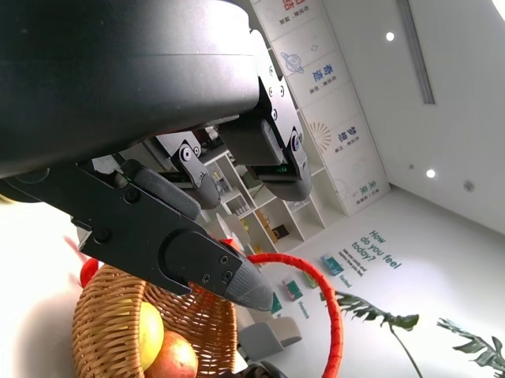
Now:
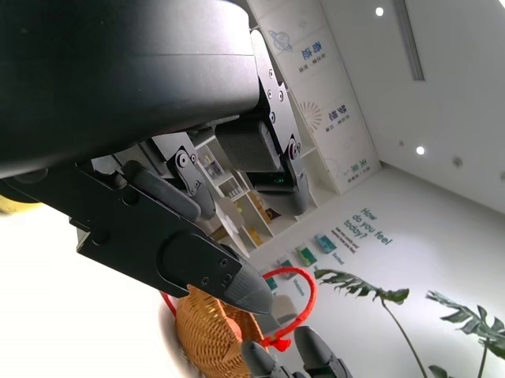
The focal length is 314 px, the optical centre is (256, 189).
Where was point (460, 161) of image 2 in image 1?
[472, 185]
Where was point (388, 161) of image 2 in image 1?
[398, 183]
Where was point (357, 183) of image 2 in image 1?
[366, 204]
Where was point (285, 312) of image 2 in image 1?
[289, 334]
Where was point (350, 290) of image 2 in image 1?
[357, 314]
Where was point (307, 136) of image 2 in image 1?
[316, 156]
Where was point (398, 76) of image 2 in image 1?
[409, 99]
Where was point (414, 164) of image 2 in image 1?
[424, 187]
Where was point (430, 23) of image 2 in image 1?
[440, 48]
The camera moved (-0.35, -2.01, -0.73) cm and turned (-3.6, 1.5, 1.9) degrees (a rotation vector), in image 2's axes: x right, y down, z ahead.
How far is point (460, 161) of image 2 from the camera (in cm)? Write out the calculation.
Same point in image 1: (472, 185)
Lens distortion: small
With the camera's turn undone = (472, 185) rotated by (3.6, -1.5, -1.9) degrees = (460, 159)
Shift in y = 159 − 161 = -2 px, too small to triangulate
Depth ≈ 288.1 cm
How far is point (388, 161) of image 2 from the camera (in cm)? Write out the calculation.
Same point in image 1: (398, 183)
Lens distortion: small
With the camera's turn undone = (398, 183) rotated by (3.6, -1.5, -1.9) degrees = (388, 159)
Shift in y = 159 − 161 = -2 px, too small to triangulate
Depth ≈ 401.6 cm
